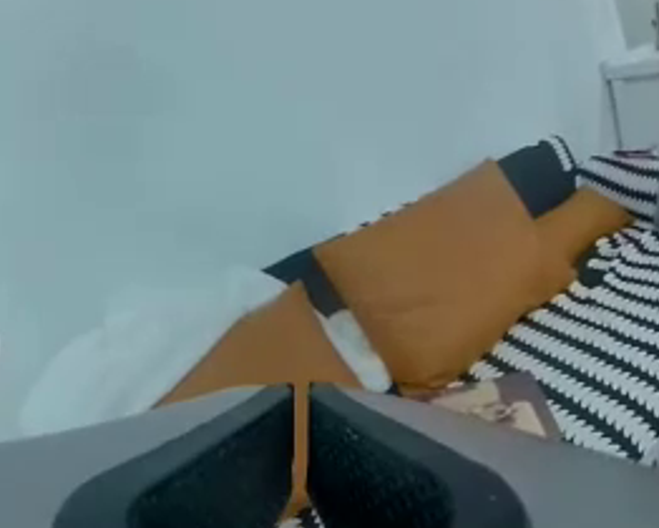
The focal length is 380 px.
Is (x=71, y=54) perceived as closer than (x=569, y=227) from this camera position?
Yes

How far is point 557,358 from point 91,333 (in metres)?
0.966

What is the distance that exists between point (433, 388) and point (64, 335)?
824mm

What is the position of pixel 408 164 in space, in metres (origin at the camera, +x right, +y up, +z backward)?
(0.213, 0.259, -0.982)

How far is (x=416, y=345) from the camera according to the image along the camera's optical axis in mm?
775

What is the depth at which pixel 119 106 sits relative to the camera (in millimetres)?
711

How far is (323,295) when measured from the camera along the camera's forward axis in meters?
0.883

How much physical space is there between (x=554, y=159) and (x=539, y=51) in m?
0.367

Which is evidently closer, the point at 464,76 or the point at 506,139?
the point at 464,76

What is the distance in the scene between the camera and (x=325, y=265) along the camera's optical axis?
84.5 centimetres

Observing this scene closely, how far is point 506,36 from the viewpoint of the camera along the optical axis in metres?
0.998

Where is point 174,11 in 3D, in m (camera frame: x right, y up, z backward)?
(-0.344, 0.558, -0.694)

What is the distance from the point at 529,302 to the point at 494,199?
25.2cm

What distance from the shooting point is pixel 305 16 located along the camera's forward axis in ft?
2.609

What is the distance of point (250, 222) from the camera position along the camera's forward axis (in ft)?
2.878

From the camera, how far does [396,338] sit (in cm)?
78.9

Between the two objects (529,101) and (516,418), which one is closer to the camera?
(516,418)

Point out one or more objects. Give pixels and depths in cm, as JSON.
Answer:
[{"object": "book", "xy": [519, 408], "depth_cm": 61.3}]
